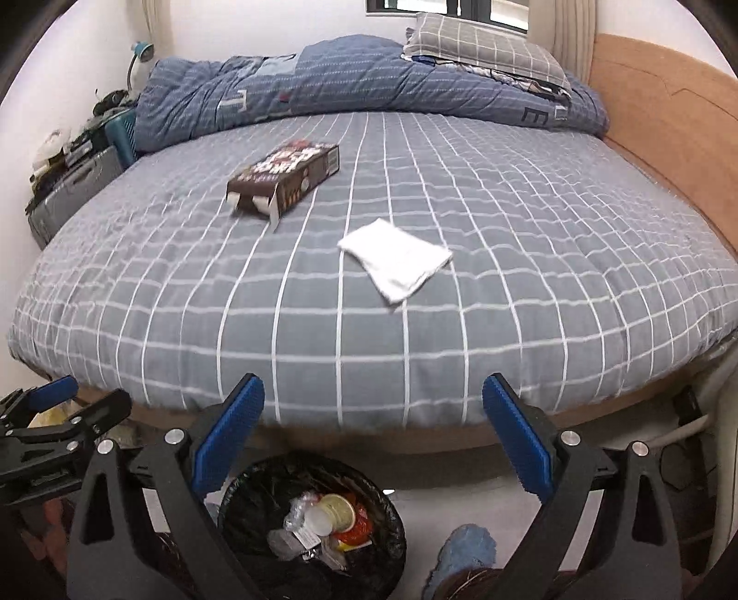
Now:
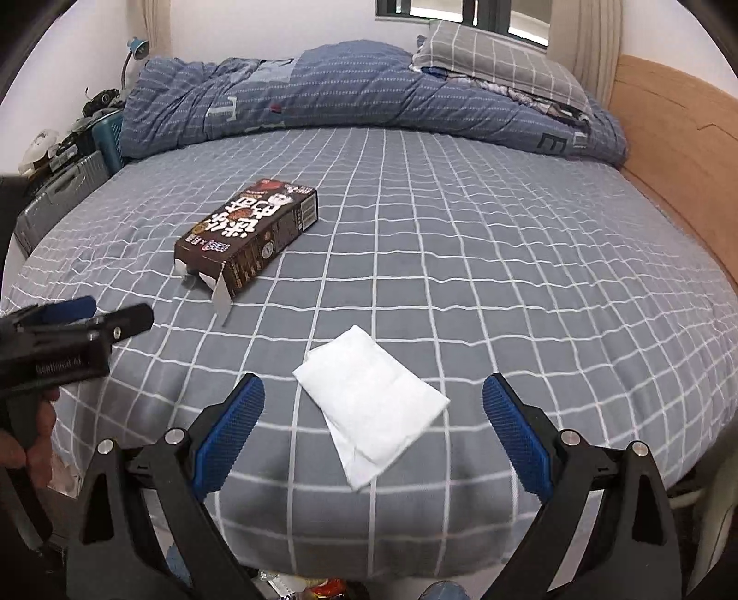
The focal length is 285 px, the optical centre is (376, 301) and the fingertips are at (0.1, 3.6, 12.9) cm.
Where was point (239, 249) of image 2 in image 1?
[287, 178]
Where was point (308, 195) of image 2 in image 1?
[332, 148]
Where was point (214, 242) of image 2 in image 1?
[264, 176]
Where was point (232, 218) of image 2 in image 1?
[275, 163]
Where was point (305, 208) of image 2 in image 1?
[330, 157]
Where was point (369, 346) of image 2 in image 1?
[391, 228]
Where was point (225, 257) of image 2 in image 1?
[277, 182]
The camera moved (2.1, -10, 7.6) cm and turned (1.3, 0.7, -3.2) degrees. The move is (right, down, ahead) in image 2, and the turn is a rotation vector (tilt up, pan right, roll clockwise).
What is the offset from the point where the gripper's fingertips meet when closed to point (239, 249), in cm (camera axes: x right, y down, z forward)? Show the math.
Same point in image 1: (287, 178)
Lens distortion: too large to triangulate
Depth: about 23.4 cm
Right of the camera: about -12.4 cm
Down from the camera: about -4.7 cm
From the fingertips = (right, down, depth) - fingertips = (-12.4, -4.7, 23.4) - (0.1, 3.6, 12.9) = (-12.5, -8.3, 10.5) cm
Would closing now pinch that exact spot? no
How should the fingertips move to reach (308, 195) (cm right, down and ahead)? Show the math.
Same point in image 1: (332, 148)
Lens distortion: too large to triangulate
Depth: about 30.2 cm
Right of the camera: about -7.7 cm
Down from the camera: about -12.0 cm
From the fingertips = (right, down, depth) - fingertips = (-7.7, -12.0, 30.2) - (0.1, 3.6, 12.9) = (-7.8, -15.6, 17.3) cm
Would closing now pinch that exact spot? no
